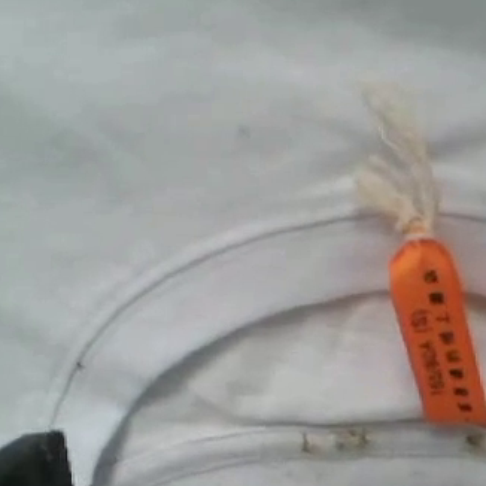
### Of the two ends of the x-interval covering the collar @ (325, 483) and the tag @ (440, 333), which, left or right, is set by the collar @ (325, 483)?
Left

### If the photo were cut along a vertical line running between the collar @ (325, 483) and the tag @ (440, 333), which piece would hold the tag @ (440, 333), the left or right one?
Right

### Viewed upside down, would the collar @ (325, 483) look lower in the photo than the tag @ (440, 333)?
No

